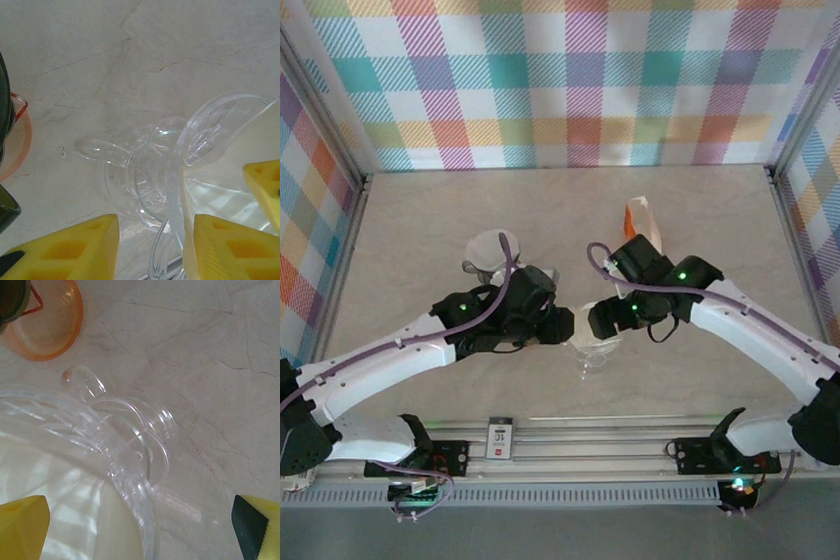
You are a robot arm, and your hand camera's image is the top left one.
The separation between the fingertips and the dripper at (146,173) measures 191 millimetres.
